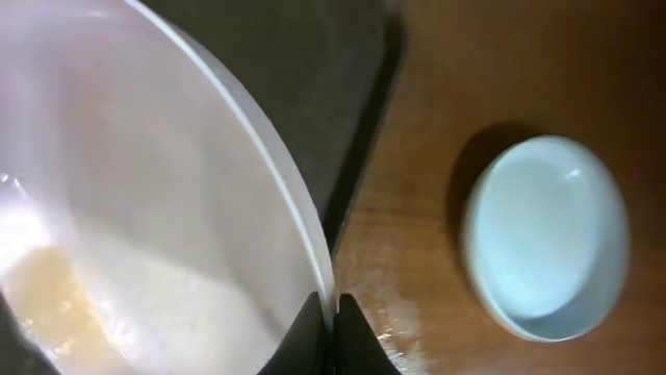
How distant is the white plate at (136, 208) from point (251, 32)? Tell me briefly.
Somewhere around 192 mm.
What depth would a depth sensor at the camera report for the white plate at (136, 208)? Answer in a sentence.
I'd estimate 124 mm.
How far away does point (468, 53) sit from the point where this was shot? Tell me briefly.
Roughly 342 mm from the viewpoint.
